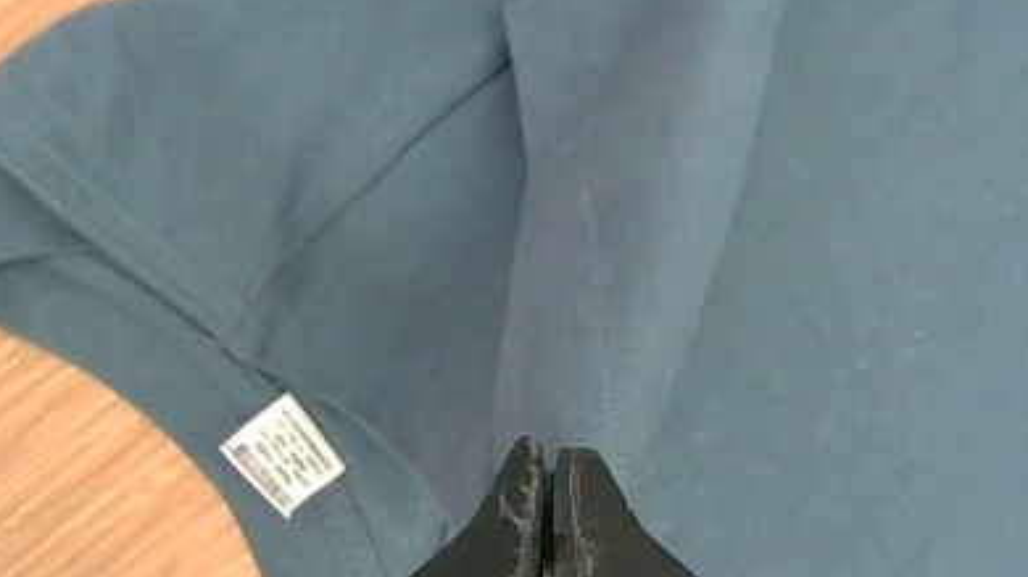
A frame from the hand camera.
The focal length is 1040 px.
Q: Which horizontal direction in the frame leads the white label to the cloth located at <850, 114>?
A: right
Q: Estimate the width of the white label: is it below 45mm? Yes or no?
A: yes
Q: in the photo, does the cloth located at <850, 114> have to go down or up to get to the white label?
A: down
